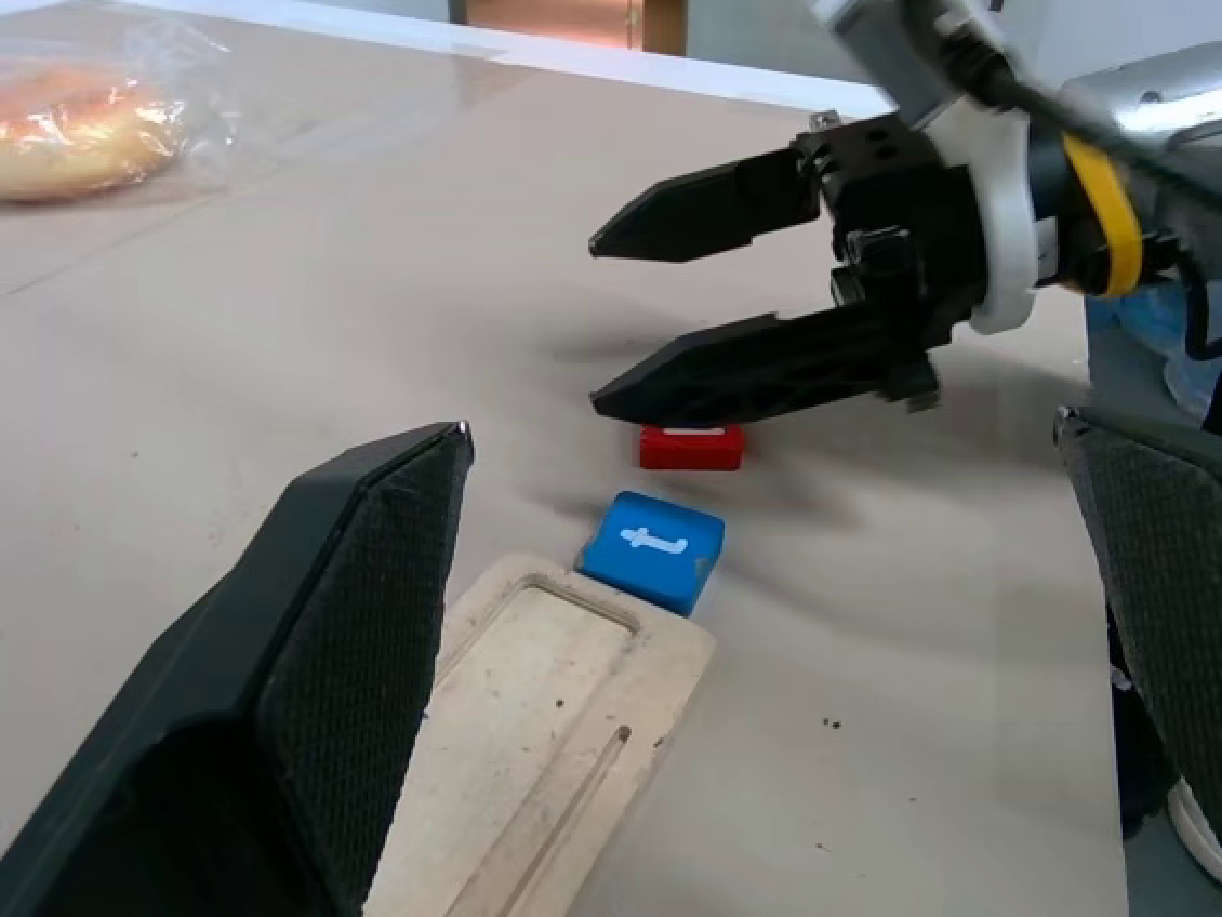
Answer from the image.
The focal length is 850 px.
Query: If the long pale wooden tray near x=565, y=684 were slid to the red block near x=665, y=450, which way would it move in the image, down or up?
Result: Up.
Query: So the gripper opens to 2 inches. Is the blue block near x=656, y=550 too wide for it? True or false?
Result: False.
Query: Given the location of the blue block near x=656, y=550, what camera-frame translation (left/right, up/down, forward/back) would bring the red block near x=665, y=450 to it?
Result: 0.0 inches to the left, then 0.9 inches down, then 1.2 inches back.
